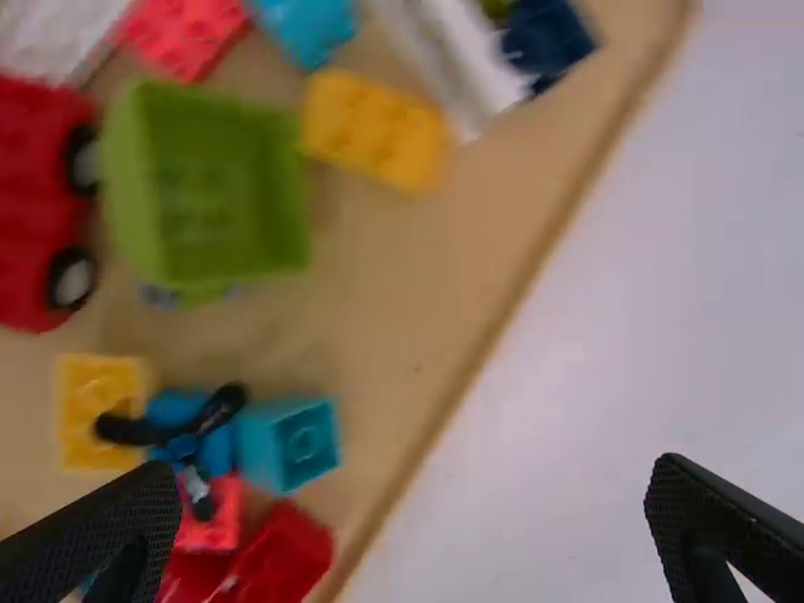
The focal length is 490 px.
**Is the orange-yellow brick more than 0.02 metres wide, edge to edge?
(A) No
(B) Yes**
(B) Yes

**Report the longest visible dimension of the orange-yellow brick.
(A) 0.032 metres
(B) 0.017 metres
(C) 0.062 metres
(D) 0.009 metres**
(C) 0.062 metres

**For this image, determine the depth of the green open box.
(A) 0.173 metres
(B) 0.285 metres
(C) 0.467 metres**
(A) 0.173 metres

